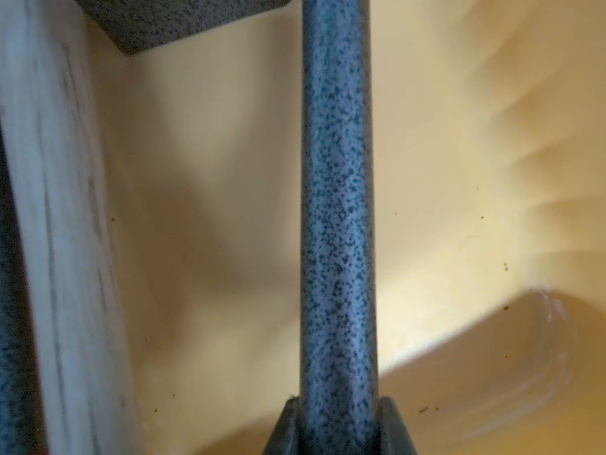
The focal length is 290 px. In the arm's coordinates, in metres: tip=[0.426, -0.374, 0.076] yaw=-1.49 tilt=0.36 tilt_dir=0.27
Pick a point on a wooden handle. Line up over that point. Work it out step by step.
Wooden handle: pixel (34, 29)
Going straight down, the gripper lands at: (338, 422)
Gap right in the picture ≈ -0.085 m
Gap up in the picture ≈ 0.111 m
Picture right, in the arm's axes = (cos(yaw), sin(yaw)) = (cos(-1.49), sin(-1.49)) = (0.081, -0.997)
Picture up, in the arm's axes = (-sin(yaw), cos(yaw)) = (0.997, 0.081)
Move = gap right × picture right + gap up × picture up = -0.085 × (0.081, -0.997) + 0.111 × (0.997, 0.081) = (0.104, 0.094) m
Target = tip + move = (0.426, -0.374) + (0.104, 0.094) = (0.530, -0.280) m
Length of the move = √(0.104² + 0.094²) = 0.140 m
Lined up before moving (within 0.02 m)? 0.140 ≥ 0.02, so no
